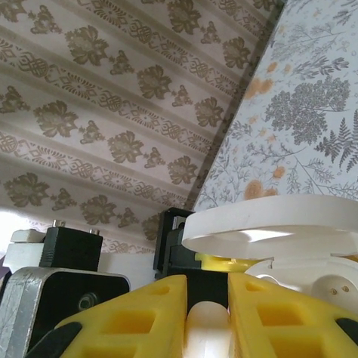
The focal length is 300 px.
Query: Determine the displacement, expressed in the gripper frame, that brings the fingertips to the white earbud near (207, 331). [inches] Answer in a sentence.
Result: The white earbud near (207, 331) is 0.0 inches to the left, 0.2 inches down and 0.4 inches back.
